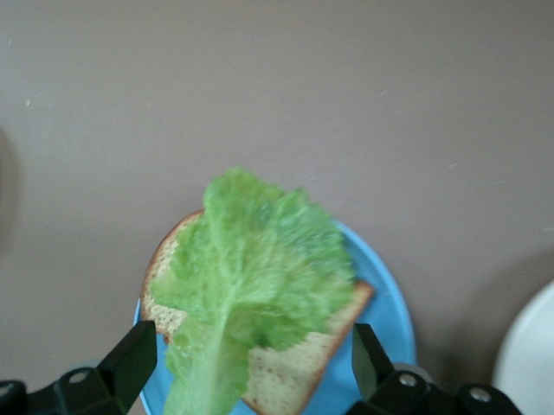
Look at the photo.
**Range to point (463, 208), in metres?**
0.223

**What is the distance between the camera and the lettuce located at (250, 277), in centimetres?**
19.5

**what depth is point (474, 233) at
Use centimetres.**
21.9

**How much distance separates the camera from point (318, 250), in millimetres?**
203

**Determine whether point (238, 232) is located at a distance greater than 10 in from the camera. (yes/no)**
No.

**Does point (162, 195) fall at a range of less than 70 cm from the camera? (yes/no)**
Yes.

